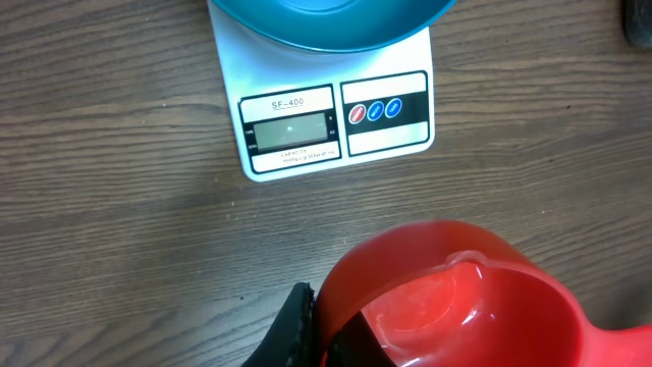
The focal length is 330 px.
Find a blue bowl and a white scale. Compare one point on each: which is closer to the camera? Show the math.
Blue bowl: pixel (327, 25), depth ~ 20.6 cm
White scale: pixel (333, 110), depth ~ 24.1 cm
Compare the depths: 20.6 < 24.1
Closer to the camera: blue bowl
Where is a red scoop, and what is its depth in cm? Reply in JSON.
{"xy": [463, 306], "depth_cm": 9.8}
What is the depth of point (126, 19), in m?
0.224
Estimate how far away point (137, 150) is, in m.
0.239
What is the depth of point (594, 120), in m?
0.308
